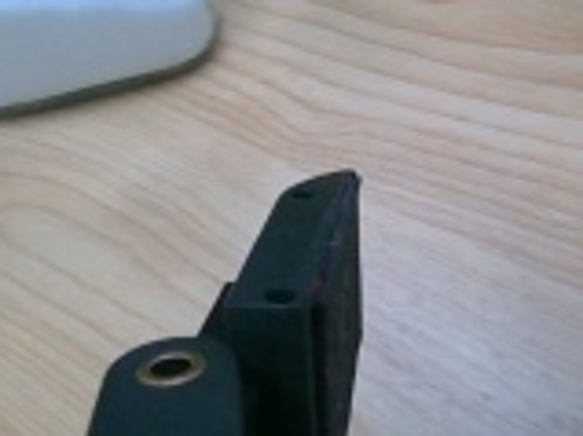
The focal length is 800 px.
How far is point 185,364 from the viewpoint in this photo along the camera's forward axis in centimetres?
7.3

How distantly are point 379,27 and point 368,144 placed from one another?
4.7 centimetres

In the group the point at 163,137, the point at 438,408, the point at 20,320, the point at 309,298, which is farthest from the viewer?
the point at 163,137

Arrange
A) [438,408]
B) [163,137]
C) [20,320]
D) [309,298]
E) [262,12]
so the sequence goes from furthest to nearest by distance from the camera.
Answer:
1. [262,12]
2. [163,137]
3. [20,320]
4. [438,408]
5. [309,298]

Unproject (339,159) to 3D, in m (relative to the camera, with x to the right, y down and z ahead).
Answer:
(0.012, -0.014, 0.186)

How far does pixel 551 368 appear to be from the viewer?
0.457 feet

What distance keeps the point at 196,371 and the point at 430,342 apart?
85 mm

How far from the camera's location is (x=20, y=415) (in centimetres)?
15.5

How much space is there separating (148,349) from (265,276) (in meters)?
0.013

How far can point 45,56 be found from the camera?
20.0cm

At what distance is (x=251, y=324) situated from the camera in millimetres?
75

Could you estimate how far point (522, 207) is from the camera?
0.546 feet

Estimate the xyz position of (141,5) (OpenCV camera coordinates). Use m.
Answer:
(-0.035, -0.051, 0.200)

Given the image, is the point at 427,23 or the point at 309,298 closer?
the point at 309,298

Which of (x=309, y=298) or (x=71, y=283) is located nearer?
(x=309, y=298)

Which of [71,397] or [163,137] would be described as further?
[163,137]

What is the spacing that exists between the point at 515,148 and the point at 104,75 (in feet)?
0.336

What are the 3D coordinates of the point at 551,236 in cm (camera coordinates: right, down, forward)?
(5.4, 0.4, 15.9)

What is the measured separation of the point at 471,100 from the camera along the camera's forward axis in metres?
0.192

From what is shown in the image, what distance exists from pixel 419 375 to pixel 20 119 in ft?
0.416

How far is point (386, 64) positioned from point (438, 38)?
17mm

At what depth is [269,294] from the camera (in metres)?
0.077

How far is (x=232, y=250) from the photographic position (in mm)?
172
